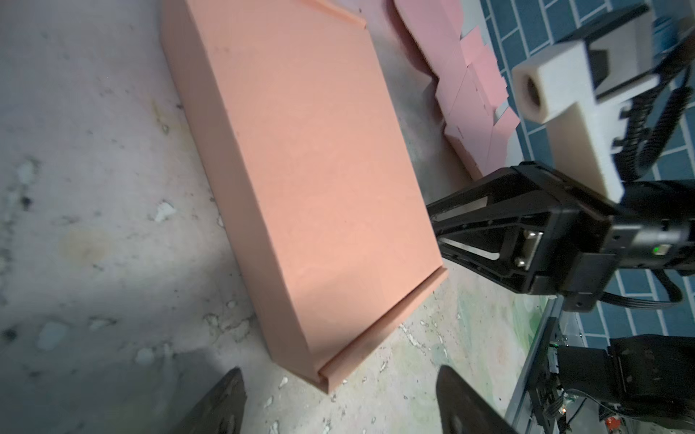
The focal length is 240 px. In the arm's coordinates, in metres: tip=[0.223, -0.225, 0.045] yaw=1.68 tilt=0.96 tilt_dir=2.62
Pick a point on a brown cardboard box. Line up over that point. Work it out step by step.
Brown cardboard box: at (276, 71)
Spot straight below the gripper: (335, 378)
Offset right in the picture: about -0.034 m
Offset up in the picture: about 0.111 m
Picture right, in the arm's axes = (cos(yaw), sin(yaw)) = (cos(1.68), sin(1.68)) = (-0.109, 0.994)
Picture up, in the arm's axes = (-sin(yaw), cos(yaw)) = (-0.994, -0.109)
Move = offset right * picture right + offset up * picture up = -0.034 * (-0.109, 0.994) + 0.111 * (-0.994, -0.109) = (-0.107, -0.046) m
New position = tip + move = (0.223, -0.225) + (-0.107, -0.046) = (0.116, -0.271) m
Length of the move = sqrt((-0.107)^2 + (-0.046)^2) = 0.116 m
Lined up before the move (within 0.02 m)? 0.116 >= 0.02, so no
